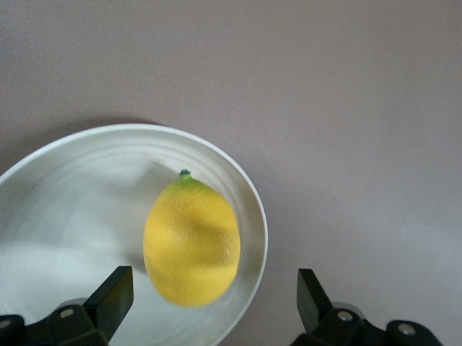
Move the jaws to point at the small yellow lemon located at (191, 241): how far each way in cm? left by 1.3 cm, up by 2.6 cm
